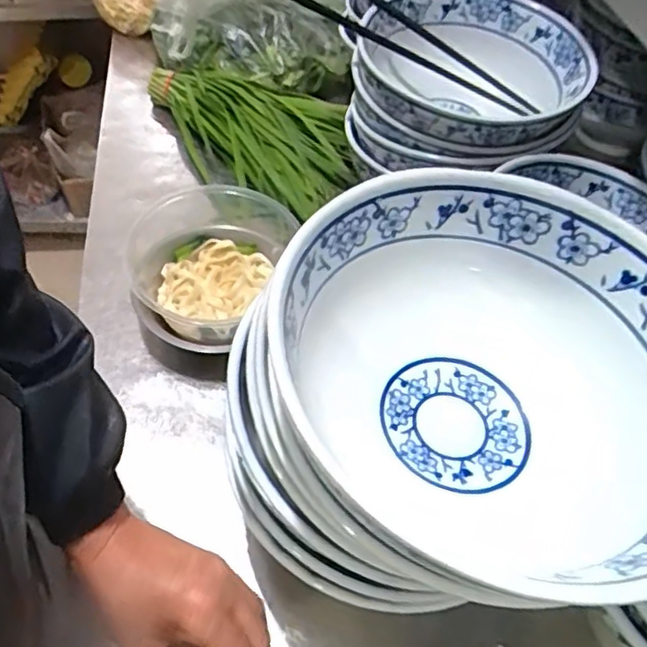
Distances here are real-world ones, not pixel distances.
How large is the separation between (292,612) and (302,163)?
0.479m

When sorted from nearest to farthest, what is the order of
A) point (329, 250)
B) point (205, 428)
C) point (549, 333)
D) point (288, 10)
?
point (329, 250) < point (549, 333) < point (205, 428) < point (288, 10)

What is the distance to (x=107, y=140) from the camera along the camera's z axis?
79.9 cm

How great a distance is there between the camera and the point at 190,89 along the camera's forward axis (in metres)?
0.793

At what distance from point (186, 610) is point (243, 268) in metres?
0.349

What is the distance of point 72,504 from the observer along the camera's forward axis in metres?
0.331

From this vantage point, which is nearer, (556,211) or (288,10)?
(556,211)

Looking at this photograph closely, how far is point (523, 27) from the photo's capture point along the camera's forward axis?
65.5cm

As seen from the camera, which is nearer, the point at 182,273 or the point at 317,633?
the point at 317,633

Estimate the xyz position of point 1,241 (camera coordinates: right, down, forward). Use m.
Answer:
(-0.170, -0.043, 0.310)

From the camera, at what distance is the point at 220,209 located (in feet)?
2.382

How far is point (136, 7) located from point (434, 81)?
60.2 cm

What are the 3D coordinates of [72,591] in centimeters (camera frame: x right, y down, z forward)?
(-17.6, 18.7, 41.9)

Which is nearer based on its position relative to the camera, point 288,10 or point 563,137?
point 563,137

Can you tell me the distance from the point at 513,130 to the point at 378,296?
27.6 cm

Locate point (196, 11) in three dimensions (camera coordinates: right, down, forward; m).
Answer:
(-0.179, -0.433, 0.857)

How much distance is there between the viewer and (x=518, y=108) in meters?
0.628

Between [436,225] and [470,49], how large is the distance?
392mm

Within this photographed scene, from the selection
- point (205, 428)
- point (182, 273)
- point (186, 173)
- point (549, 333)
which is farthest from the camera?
point (186, 173)

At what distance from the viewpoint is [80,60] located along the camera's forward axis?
1.882m

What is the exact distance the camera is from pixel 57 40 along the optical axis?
5.449 feet

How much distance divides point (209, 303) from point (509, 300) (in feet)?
1.015

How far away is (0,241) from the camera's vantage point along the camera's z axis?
1.016 feet
